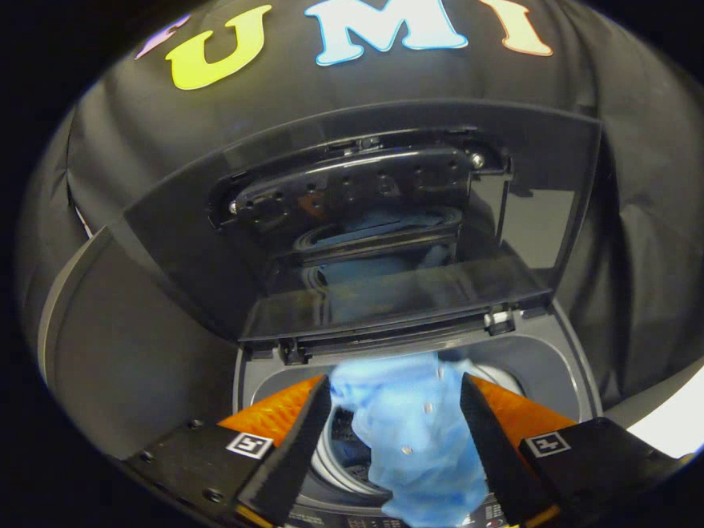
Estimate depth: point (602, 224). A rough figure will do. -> Somewhere near 20 in.
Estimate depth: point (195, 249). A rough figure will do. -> Somewhere near 8 in.
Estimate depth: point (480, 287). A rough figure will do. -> Somewhere near 9 in.
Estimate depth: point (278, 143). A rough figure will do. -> Somewhere near 6 in.
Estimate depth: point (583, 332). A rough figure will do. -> Somewhere near 24 in.
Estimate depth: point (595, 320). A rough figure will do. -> Somewhere near 22 in.
